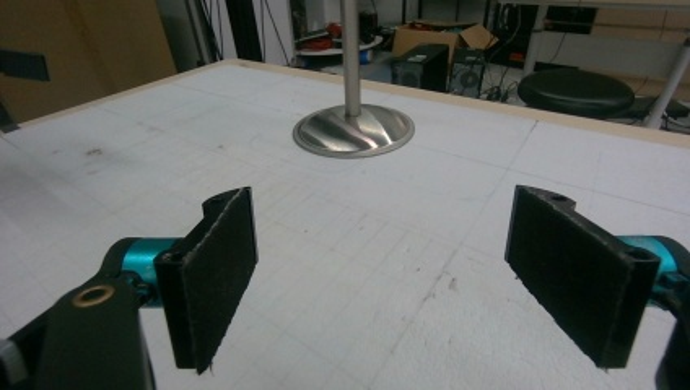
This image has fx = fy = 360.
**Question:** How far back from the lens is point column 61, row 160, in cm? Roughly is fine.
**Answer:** About 41 cm.

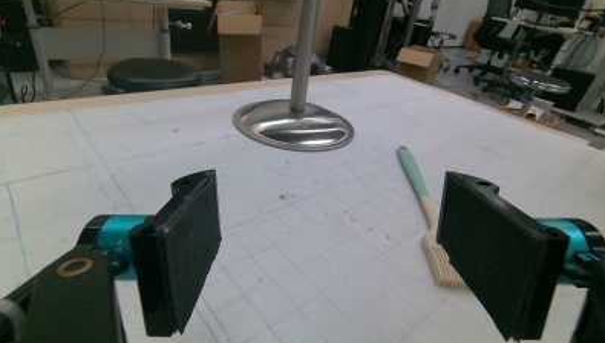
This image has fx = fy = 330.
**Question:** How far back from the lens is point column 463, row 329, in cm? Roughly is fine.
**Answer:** About 19 cm.

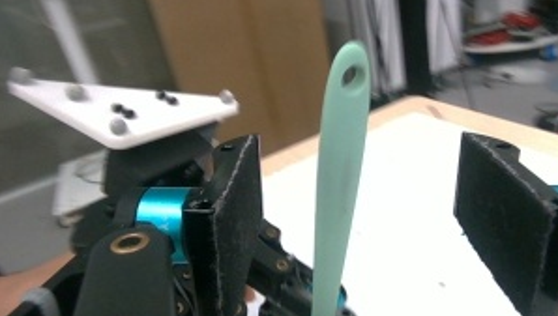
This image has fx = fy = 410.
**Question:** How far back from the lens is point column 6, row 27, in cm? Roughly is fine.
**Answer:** About 216 cm.

